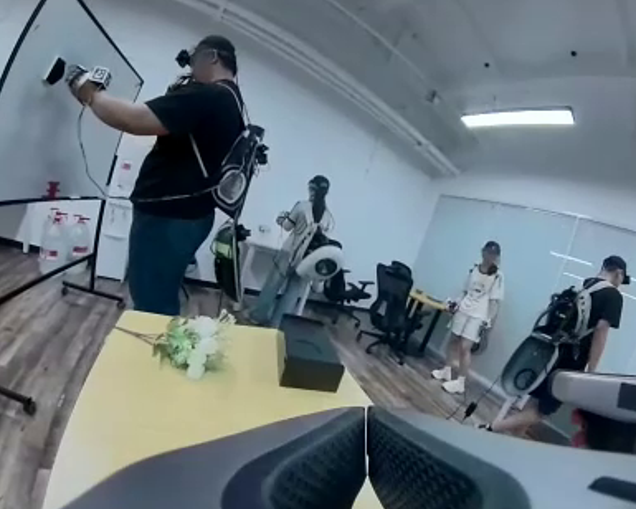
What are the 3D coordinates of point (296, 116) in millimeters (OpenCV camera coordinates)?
(-326, -1827, 3212)

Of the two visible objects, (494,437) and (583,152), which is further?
(583,152)

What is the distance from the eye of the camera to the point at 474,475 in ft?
0.136

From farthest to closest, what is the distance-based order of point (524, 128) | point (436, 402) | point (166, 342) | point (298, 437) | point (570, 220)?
point (524, 128) → point (570, 220) → point (436, 402) → point (166, 342) → point (298, 437)

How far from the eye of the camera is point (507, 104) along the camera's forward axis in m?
2.588

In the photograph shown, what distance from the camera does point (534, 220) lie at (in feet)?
9.101

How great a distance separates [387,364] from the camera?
8.427ft

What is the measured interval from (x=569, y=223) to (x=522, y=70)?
2.144 metres

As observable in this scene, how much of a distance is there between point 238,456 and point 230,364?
589 mm

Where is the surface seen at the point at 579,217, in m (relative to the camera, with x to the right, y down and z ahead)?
(3.385, -0.620, 2.251)

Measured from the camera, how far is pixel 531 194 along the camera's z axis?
9.523ft

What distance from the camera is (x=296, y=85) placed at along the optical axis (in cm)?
310.7

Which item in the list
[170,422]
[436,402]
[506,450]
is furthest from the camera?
[436,402]

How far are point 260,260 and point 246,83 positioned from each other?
221.4 cm

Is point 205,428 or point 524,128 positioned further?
point 524,128

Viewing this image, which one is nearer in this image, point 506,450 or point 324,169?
point 506,450

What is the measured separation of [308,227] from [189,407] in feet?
6.510

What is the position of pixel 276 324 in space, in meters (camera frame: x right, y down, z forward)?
(-0.443, 0.722, 2.572)

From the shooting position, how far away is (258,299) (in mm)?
2612

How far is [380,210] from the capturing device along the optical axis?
3.951 meters

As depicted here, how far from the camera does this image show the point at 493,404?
2149 mm

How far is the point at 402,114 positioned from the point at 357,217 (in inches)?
69.08

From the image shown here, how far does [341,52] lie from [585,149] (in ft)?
12.161
